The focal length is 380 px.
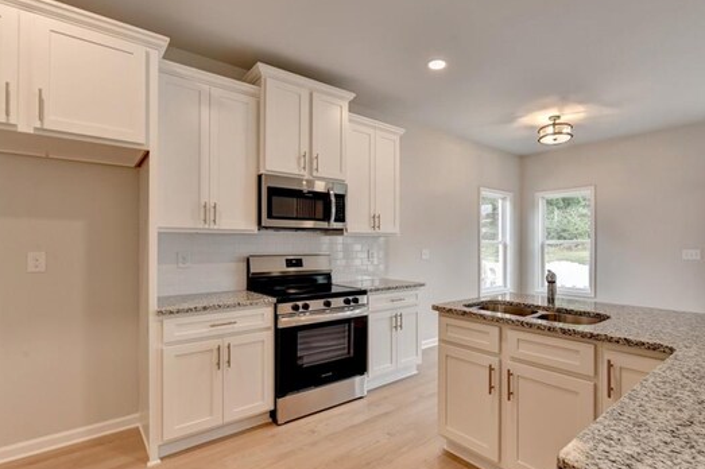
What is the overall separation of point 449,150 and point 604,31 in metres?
2.53

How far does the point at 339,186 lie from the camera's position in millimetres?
3364

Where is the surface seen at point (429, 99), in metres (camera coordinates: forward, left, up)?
(3.76, -0.78, 1.36)

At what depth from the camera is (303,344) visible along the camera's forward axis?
9.57ft

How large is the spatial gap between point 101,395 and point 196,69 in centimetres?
232

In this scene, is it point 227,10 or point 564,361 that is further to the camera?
point 227,10

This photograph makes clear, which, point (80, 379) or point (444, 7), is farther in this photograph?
point (80, 379)

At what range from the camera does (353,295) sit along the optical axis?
3192 mm

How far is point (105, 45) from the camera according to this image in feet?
7.19

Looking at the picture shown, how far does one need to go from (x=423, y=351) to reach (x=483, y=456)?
93.8 inches

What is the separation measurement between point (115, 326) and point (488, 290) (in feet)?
14.7

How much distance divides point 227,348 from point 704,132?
5.42 metres

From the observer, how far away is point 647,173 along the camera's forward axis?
4538mm

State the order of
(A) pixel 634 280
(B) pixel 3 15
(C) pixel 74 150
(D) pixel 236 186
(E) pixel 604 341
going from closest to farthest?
(E) pixel 604 341, (B) pixel 3 15, (C) pixel 74 150, (D) pixel 236 186, (A) pixel 634 280

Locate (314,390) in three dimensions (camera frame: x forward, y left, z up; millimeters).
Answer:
(2958, 274, -1173)

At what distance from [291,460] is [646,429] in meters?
2.08

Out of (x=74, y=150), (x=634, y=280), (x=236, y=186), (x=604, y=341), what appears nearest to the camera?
(x=604, y=341)

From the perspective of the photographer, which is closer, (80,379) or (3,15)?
(3,15)

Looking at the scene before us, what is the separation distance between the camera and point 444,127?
467cm

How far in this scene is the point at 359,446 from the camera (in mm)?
2505

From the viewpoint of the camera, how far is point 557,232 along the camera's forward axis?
5.59 metres

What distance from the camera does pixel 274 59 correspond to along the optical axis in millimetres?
3051

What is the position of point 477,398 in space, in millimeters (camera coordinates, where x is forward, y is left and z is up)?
(2132, -711, -920)
